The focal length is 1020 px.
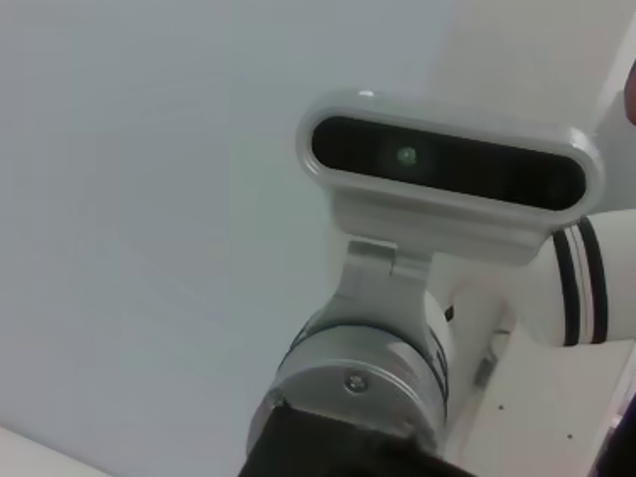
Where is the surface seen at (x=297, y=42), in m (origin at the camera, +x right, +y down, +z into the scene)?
(-0.015, -0.147, 0.768)

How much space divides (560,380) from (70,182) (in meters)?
1.29

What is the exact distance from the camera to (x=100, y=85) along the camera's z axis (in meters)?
0.77

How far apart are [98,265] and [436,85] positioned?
0.29m

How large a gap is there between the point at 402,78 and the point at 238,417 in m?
0.28

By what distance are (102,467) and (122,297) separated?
0.13 meters

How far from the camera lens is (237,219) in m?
0.77

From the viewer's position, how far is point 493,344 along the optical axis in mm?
1963

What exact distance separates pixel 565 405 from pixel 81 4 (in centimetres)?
133.7

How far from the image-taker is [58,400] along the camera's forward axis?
2.535ft

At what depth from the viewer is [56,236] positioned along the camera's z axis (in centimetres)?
77.0

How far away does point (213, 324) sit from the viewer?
0.77m

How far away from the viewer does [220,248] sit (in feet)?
2.53

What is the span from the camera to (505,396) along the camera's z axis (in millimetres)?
1892

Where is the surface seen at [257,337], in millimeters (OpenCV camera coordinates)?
(-46, 75, 772)

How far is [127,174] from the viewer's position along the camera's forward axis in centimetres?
76.9

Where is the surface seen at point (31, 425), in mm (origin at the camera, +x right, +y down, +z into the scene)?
(-219, 144, 773)

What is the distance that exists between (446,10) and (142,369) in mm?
351
